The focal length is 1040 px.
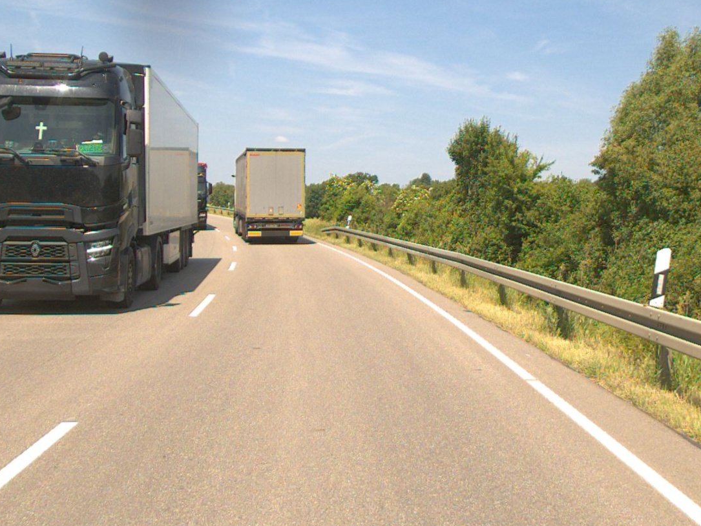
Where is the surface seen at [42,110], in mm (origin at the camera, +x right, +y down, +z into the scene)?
(-5023, -2367, 16979)

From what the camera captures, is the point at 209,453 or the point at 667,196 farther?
the point at 667,196

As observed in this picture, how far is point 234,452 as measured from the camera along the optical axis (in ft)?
22.3

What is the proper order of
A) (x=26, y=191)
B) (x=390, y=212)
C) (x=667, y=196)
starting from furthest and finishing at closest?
(x=390, y=212), (x=667, y=196), (x=26, y=191)

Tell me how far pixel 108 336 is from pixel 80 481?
7011mm

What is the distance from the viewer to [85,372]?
10204mm

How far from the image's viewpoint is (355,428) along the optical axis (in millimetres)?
7673

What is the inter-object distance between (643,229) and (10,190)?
46.7ft

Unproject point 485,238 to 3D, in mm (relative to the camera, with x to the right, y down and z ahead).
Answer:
(4906, -848, 37809)

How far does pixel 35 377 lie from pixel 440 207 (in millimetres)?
40335

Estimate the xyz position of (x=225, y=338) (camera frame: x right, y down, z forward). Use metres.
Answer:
(-1.54, 0.88, 12.90)

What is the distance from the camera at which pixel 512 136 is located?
40.9 metres

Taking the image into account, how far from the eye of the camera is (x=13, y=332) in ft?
44.3

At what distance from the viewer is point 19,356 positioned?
37.1 feet

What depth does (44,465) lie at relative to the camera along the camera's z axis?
644 cm

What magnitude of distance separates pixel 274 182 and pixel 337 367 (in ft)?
111

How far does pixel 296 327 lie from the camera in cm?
1428

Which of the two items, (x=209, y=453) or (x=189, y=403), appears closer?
(x=209, y=453)

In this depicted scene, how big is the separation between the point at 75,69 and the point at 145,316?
14.5 ft

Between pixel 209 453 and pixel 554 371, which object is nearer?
pixel 209 453

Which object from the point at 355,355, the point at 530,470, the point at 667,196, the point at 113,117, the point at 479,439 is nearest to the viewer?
the point at 530,470

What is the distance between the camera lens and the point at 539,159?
36.2m

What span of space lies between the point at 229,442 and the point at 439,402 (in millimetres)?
2154
